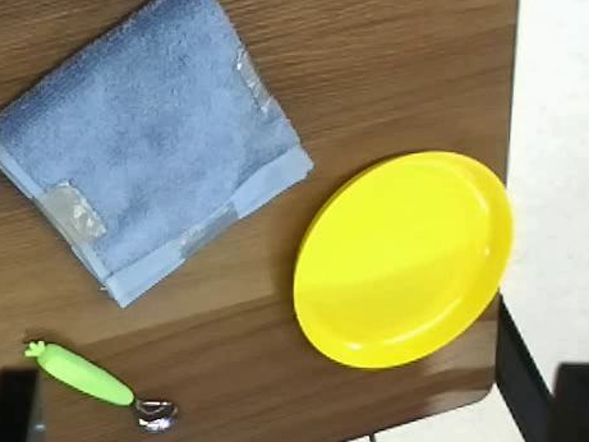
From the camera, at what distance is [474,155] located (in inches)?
29.26

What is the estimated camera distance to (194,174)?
646 mm

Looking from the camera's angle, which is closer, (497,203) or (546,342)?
(497,203)

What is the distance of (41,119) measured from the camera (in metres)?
0.58

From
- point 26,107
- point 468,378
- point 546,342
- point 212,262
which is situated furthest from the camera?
point 546,342

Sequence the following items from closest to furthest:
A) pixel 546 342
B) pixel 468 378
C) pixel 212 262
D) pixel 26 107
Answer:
pixel 26 107, pixel 212 262, pixel 468 378, pixel 546 342

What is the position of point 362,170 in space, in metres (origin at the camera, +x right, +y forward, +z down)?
(0.048, 0.711, -0.036)

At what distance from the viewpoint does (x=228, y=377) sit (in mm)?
744

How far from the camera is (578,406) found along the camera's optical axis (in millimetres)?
162

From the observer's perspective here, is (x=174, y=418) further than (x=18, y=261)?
Yes

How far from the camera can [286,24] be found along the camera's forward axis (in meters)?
0.64

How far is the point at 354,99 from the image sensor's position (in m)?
0.68

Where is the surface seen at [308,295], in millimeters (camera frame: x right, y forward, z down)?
(10, 729, 58)

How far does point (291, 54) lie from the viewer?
0.65 metres

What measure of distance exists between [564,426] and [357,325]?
1.972ft

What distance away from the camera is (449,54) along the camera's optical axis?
69.7cm

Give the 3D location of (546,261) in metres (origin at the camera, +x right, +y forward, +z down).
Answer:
(0.428, 1.721, 0.073)

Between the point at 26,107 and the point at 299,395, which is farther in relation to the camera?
the point at 299,395

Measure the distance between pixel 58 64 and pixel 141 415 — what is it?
0.29m

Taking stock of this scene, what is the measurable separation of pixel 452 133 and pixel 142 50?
25.3 centimetres

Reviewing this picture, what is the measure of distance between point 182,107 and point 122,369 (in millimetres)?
213

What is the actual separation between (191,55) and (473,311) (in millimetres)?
334

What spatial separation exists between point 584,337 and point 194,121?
1387 mm
